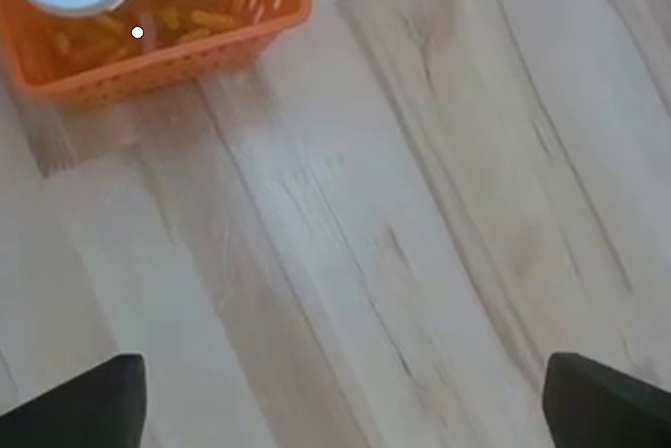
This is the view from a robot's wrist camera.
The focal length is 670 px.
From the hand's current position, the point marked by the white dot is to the left.
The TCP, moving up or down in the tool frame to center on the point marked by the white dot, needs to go 4.8 centimeters up.
